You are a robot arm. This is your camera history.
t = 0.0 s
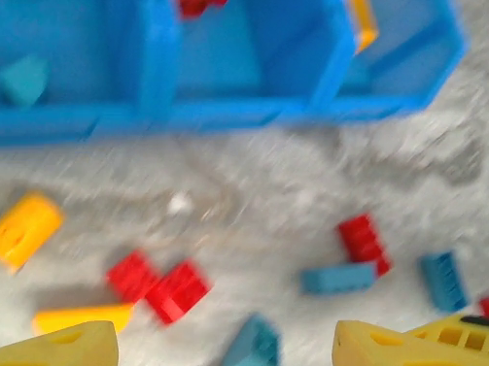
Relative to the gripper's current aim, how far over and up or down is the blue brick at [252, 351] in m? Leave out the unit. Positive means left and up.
-0.022, -0.160
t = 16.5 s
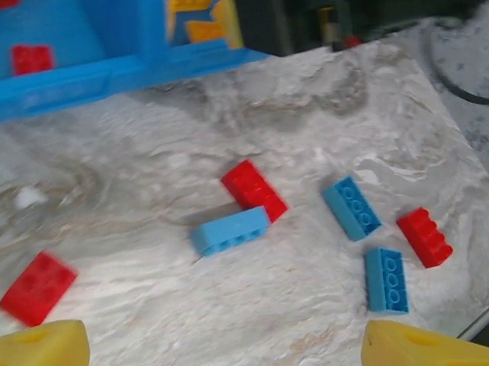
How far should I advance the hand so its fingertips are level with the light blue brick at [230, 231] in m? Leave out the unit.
0.209
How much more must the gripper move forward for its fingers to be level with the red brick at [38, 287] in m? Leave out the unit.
0.141
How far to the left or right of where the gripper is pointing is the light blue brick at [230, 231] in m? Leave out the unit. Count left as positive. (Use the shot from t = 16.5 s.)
-0.006
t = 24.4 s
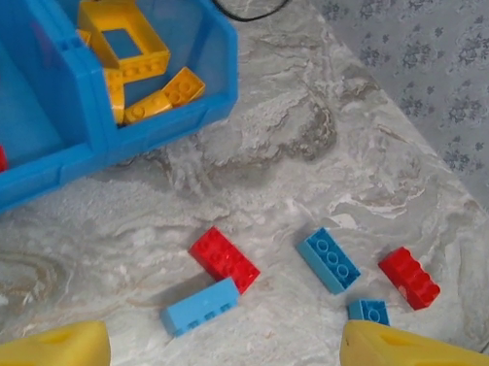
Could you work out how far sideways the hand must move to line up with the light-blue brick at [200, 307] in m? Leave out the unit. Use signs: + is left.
+0.019
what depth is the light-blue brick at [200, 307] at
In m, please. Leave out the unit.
0.314
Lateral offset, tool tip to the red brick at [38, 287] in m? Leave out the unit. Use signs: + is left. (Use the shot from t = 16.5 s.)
+0.129
